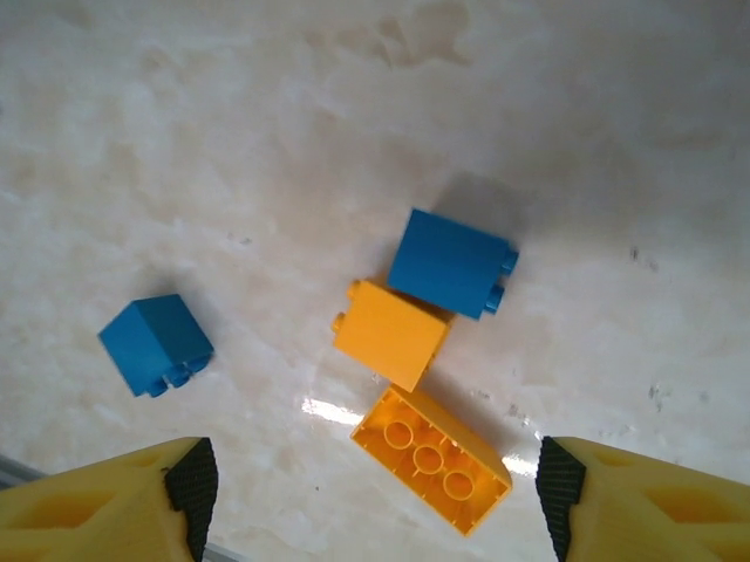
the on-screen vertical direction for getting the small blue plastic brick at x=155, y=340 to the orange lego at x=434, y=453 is down
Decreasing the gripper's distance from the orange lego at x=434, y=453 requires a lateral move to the right.
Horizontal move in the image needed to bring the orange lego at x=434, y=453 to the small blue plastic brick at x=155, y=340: left.
